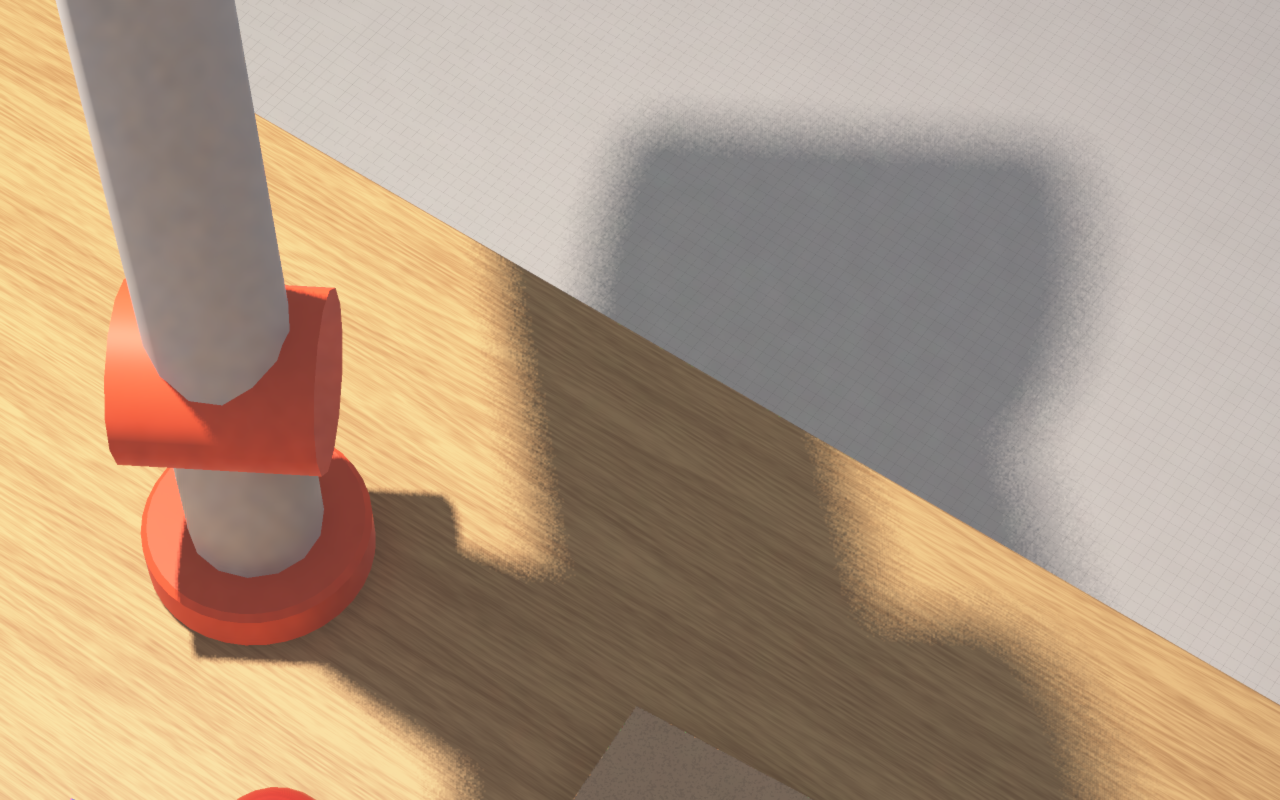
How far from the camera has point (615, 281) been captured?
278.9cm

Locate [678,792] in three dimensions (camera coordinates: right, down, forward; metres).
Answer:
(0.022, 0.228, 1.754)

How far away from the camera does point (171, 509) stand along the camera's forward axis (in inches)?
72.79

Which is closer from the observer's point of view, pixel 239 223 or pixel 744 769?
pixel 239 223

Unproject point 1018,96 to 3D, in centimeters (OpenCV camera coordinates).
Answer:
(36.5, -29.3, 291.1)

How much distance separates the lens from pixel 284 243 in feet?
6.583

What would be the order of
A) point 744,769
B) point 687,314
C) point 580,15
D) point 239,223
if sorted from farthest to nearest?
1. point 580,15
2. point 687,314
3. point 744,769
4. point 239,223

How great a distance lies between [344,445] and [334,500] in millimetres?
72

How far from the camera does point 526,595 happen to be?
6.085 feet

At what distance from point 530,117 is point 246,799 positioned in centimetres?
129.6

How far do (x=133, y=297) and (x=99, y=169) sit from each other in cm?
10.9

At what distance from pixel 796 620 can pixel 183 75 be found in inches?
23.28

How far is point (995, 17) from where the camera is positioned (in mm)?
2967

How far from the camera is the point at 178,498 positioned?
1.853m

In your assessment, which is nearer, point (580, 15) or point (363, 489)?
point (363, 489)

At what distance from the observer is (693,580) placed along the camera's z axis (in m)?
1.861

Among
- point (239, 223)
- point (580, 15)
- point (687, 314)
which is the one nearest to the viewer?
point (239, 223)

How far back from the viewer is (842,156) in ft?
9.418

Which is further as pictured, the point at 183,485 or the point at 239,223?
the point at 183,485

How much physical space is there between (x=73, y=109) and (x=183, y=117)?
0.638 metres

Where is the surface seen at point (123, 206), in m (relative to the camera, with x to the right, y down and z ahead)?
(-0.262, -0.098, 1.529)

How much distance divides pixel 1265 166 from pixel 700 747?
1.298 metres

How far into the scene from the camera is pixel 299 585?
1.819m
